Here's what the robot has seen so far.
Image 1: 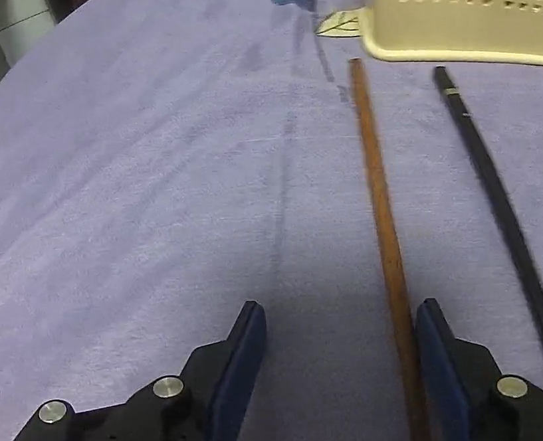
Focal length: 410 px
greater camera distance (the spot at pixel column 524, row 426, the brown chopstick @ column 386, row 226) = brown chopstick @ column 386, row 226
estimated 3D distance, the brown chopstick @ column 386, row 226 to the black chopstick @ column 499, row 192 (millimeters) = 48
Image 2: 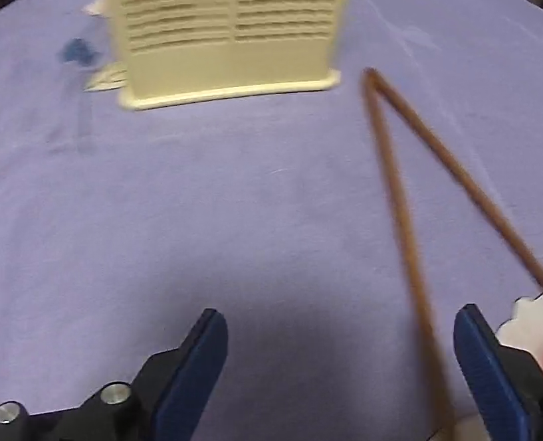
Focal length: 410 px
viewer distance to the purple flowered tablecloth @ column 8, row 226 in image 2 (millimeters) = 171
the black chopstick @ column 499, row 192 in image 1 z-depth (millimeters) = 140
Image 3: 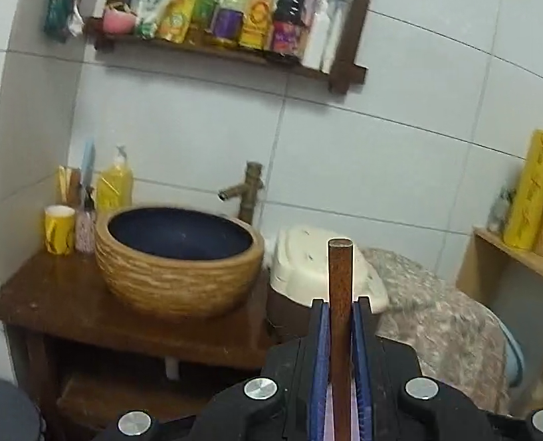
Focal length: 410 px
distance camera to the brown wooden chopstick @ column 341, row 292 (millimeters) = 117
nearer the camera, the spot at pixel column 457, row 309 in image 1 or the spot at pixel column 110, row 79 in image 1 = spot at pixel column 457, row 309 in image 1
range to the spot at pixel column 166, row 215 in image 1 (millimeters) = 160
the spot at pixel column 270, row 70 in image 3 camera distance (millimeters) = 1054
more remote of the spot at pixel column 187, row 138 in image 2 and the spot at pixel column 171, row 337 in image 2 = spot at pixel column 187, row 138 in image 2
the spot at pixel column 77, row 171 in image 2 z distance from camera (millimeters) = 193
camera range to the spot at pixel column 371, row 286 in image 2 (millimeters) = 158
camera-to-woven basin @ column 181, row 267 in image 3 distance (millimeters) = 731
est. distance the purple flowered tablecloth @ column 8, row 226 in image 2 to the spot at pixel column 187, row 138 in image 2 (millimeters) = 105
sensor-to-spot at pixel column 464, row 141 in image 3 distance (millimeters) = 1151
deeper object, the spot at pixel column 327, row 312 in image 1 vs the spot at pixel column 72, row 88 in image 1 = spot at pixel column 72, row 88 in image 1
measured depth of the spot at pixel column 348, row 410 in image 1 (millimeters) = 110
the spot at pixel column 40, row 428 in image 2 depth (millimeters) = 71
